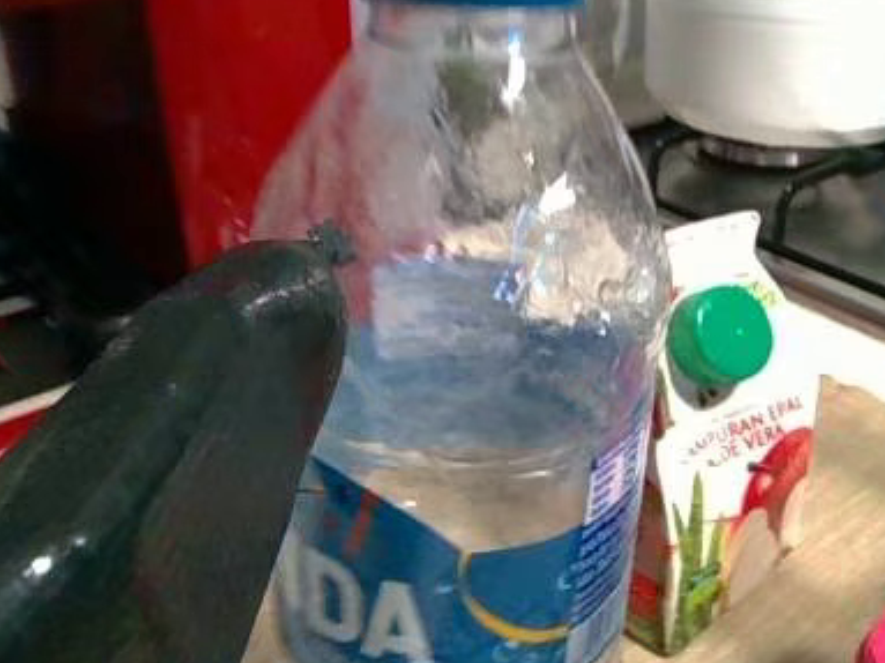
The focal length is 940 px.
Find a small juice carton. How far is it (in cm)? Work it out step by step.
Pixel: (719, 456)
Edge pixels: (711, 624), (752, 213)
Size in pixels = sqrt((752 - 711)^2 + (624 - 213)^2) = 413 px
Actual size ≈ 12.1 cm
Distance = focal length * actual size / size in pixels = 940 * 12.1 / 413 = 27.5 cm
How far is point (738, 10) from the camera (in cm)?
54.0
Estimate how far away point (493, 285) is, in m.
0.12
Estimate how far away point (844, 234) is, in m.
0.52
